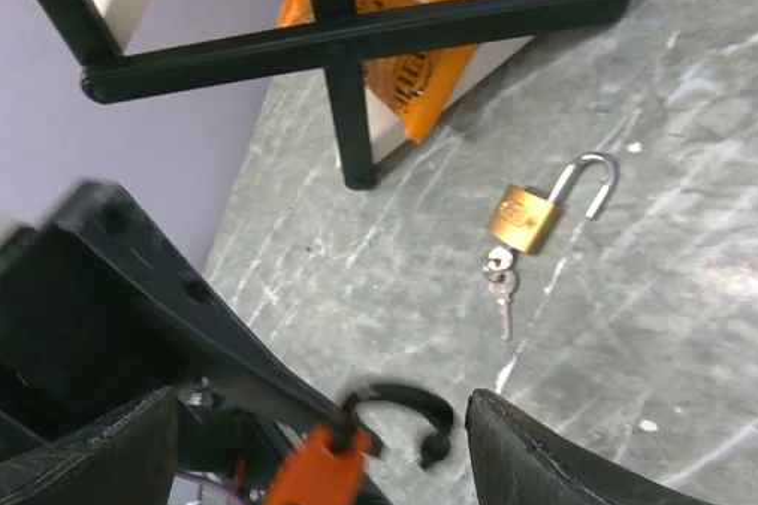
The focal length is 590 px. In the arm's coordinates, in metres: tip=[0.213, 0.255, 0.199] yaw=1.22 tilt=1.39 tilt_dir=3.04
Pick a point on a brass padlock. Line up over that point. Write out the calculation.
Brass padlock: at (521, 223)
Spot straight below the gripper: (694, 466)
Gap right in the image ≈ -0.059 m
Gap up in the image ≈ 0.144 m
Image right, in the arm's axes = (cos(yaw), sin(yaw)) = (cos(1.22), sin(1.22)) = (0.344, 0.939)
Image up, in the arm's axes = (-sin(yaw), cos(yaw)) = (-0.939, 0.344)
Move = gap right × image right + gap up × image up = -0.059 × (0.344, 0.939) + 0.144 × (-0.939, 0.344) = (-0.156, -0.006) m
Target = tip + move = (0.213, 0.255) + (-0.156, -0.006) = (0.057, 0.249) m
Distance to move = √((-0.156)² + (-0.006)²) = 0.156 m
Lined up already (within 0.02 m)? 0.156 ≥ 0.02, so no
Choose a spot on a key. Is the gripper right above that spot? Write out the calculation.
Key: at (501, 280)
Spot straight below the gripper: (694, 466)
Gap right in the image ≈ -0.084 m
Gap up in the image ≈ 0.120 m
Image right, in the arm's axes = (cos(yaw), sin(yaw)) = (cos(1.22), sin(1.22)) = (0.344, 0.939)
Image up, in the arm's axes = (-sin(yaw), cos(yaw)) = (-0.939, 0.344)
Move = gap right × image right + gap up × image up = -0.084 × (0.344, 0.939) + 0.120 × (-0.939, 0.344) = (-0.142, -0.038) m
Target = tip + move = (0.213, 0.255) + (-0.142, -0.038) = (0.071, 0.217) m
Distance to move = √((-0.142)² + (-0.038)²) = 0.147 m
Lined up (within 0.02 m)? 0.147 ≥ 0.02, so no
